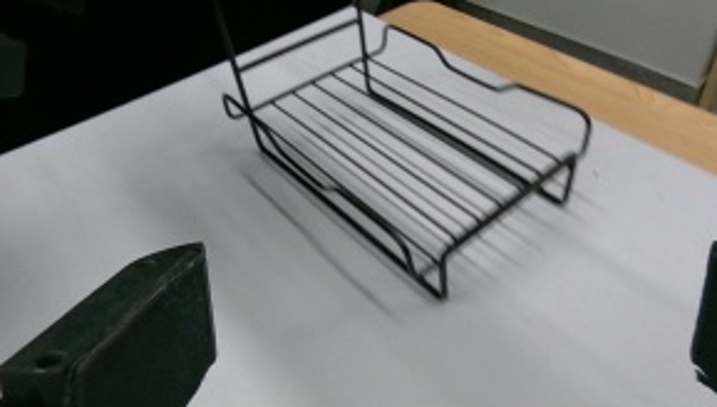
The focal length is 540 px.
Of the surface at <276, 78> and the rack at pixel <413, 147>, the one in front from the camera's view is the rack at pixel <413, 147>.
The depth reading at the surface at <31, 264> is 35 centimeters.
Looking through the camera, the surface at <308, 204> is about 36 centimeters away.
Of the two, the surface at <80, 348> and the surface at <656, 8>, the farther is the surface at <656, 8>.
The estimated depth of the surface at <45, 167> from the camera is 42 centimeters.
